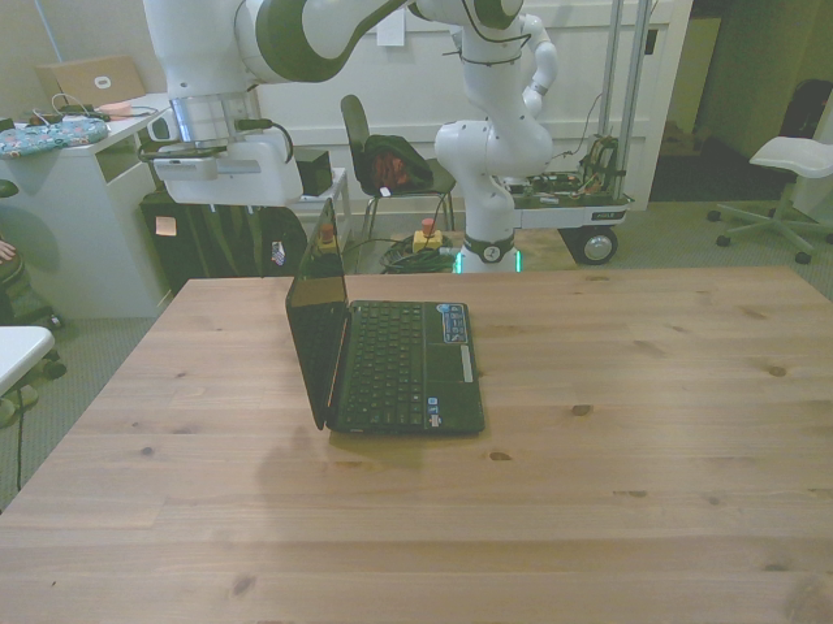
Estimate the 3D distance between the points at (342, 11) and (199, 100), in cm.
18.1
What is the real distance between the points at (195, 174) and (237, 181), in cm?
6.7
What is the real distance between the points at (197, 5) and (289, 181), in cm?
19.1
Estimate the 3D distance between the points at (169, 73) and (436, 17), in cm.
49.3
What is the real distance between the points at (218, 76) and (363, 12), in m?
0.178
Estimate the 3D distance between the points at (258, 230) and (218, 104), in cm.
14.7
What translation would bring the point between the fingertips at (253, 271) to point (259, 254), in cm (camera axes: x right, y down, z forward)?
2.0, -1.9, -3.5
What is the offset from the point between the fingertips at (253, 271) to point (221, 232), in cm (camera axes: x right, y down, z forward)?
-3.3, -4.9, -2.2
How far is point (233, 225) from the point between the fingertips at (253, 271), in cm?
6.4
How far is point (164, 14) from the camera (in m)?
0.510
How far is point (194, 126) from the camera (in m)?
0.557
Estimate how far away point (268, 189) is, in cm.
57.9
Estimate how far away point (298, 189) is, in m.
0.589
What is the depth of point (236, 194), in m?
0.605
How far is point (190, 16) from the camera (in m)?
0.513
